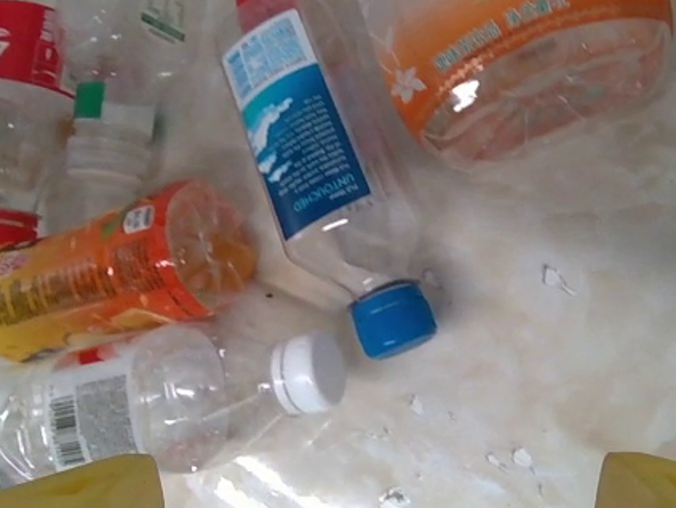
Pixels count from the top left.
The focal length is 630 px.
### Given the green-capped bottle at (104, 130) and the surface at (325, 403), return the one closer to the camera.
surface at (325, 403)

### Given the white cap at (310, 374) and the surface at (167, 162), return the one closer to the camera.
white cap at (310, 374)

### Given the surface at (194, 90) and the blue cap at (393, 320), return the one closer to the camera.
blue cap at (393, 320)

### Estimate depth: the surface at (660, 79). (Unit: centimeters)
24.5

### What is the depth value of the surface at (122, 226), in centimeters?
27.3

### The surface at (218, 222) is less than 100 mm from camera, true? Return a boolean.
False

